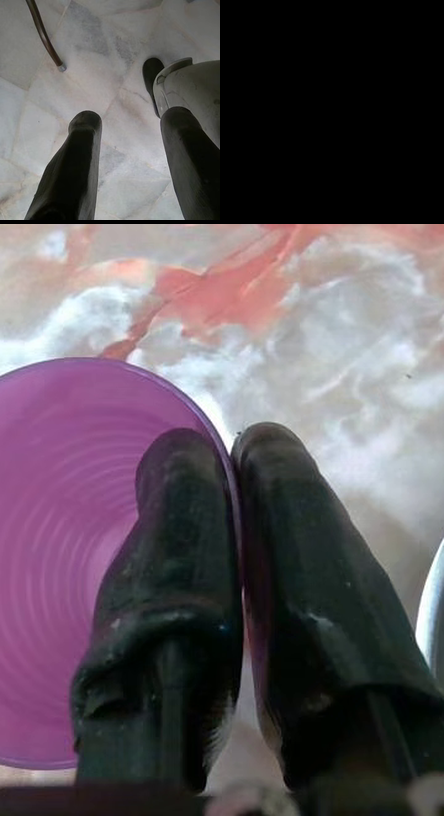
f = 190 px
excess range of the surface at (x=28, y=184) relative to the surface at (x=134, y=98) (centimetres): 12
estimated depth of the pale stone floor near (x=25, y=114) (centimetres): 65
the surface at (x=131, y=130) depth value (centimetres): 61
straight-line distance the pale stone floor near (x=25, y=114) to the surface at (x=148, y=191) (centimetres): 50
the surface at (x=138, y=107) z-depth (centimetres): 59
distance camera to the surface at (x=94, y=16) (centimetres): 57
